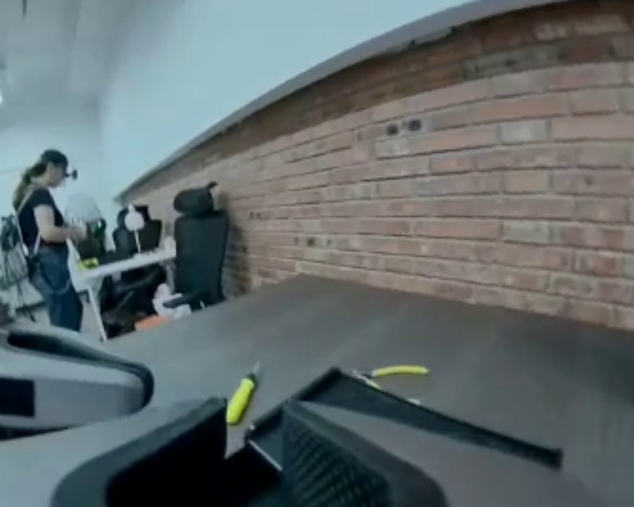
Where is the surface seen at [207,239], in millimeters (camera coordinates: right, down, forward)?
(-564, -78, 1406)

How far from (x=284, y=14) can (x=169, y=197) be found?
5.718 ft

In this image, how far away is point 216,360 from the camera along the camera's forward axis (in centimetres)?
48.4

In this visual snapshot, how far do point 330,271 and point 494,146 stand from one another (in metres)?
0.673

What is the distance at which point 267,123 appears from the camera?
1.154 metres

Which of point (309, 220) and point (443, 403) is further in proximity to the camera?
point (309, 220)

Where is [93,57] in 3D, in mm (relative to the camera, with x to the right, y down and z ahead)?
(-2477, -2398, 2347)

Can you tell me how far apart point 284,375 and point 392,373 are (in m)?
0.169

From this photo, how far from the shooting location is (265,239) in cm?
132.9

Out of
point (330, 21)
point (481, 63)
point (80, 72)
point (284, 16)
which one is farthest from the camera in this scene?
point (80, 72)

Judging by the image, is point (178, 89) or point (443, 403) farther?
point (178, 89)

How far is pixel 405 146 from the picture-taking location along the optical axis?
2.646ft

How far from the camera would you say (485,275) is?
73.2 centimetres

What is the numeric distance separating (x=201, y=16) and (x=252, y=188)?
90.7 centimetres

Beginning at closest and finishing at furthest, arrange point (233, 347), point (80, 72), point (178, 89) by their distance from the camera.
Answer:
point (233, 347) < point (178, 89) < point (80, 72)

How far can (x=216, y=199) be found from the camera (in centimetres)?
157.0

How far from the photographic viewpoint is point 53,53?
2019 millimetres

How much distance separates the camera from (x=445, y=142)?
2.400 feet

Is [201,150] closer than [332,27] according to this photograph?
No

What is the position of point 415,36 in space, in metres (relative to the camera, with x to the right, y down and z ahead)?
(0.273, -0.547, 0.646)

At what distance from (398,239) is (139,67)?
2.330 metres

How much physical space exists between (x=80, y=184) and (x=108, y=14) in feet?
8.197

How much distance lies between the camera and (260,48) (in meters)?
0.910
